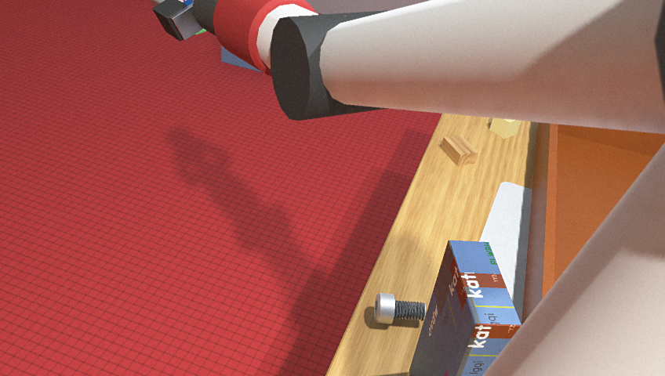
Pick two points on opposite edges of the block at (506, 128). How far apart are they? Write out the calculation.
Actual span ≈ 4.3 cm
Endpoints: (490, 127), (517, 130)
Span in the image = sqrt((517 - 490)^2 + (130 - 127)^2) = 27 px
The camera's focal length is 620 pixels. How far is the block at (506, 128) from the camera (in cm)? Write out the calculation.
Depth = focal length * actual span / span in the image = 620 * 4.3 / 27 = 98.7 cm
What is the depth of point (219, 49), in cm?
269.6
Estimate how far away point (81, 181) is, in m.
1.843
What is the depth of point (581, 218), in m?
0.836
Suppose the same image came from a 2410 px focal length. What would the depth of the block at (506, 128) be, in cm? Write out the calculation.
Depth = focal length * actual span / span in the image = 2410 * 4.3 / 27 = 383.8 cm
